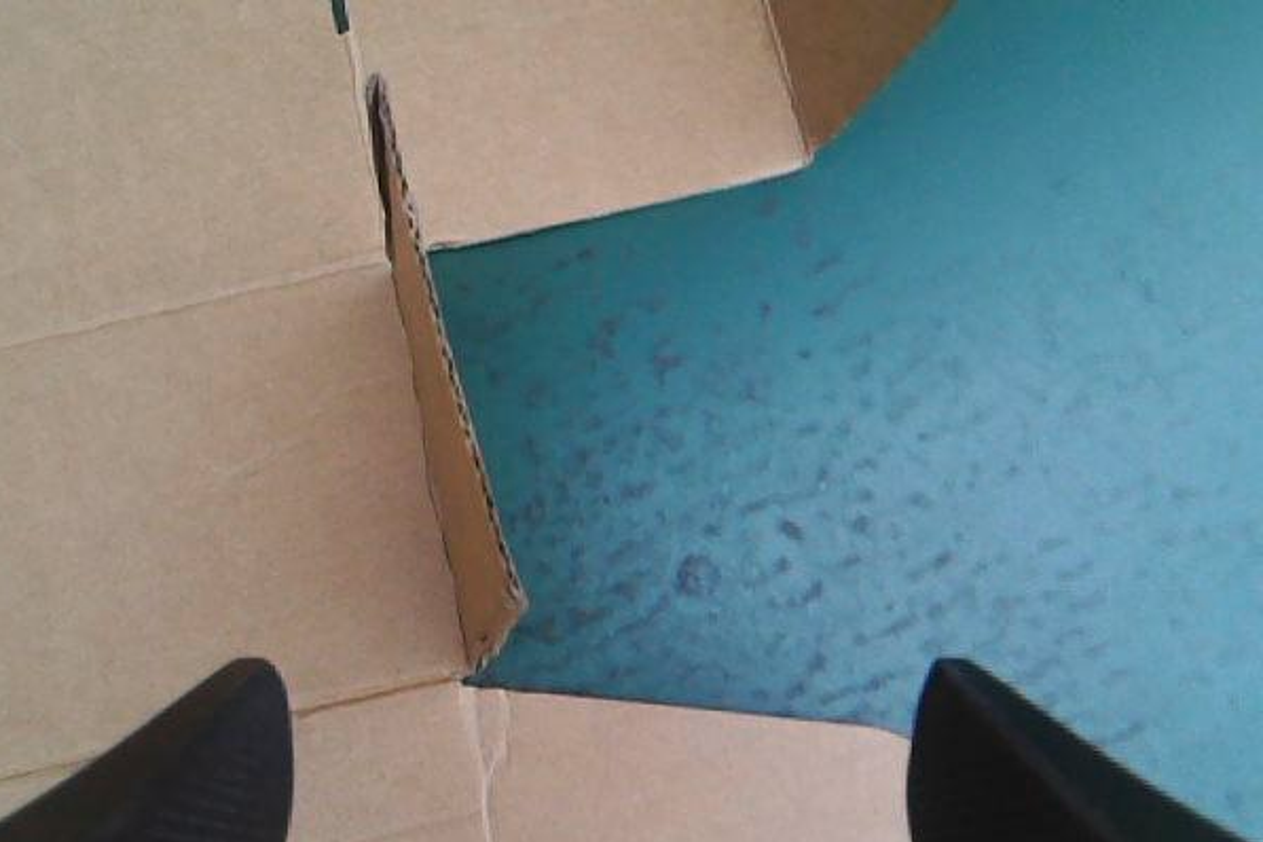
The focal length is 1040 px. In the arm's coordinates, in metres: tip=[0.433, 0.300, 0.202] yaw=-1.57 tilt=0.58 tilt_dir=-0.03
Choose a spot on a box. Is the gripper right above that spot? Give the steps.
Box: pixel (193, 445)
Spot straight below the gripper: (575, 712)
Offset right in the image ≈ -0.090 m
Offset up in the image ≈ 0.060 m
Image right, in the arm's axes = (cos(yaw), sin(yaw)) = (cos(-1.57), sin(-1.57)) = (0.001, -1.000)
Image up, in the arm's axes = (-sin(yaw), cos(yaw)) = (1.000, 0.001)
Move = offset right × image right + offset up × image up = -0.090 × (0.001, -1.000) + 0.060 × (1.000, 0.001) = (0.060, 0.090) m
Target = tip + move = (0.433, 0.300) + (0.060, 0.090) = (0.493, 0.390) m
Length of the move = √(0.060² + 0.090²) = 0.108 m
Lined up (within 0.02 m)? 0.108 ≥ 0.02, so no
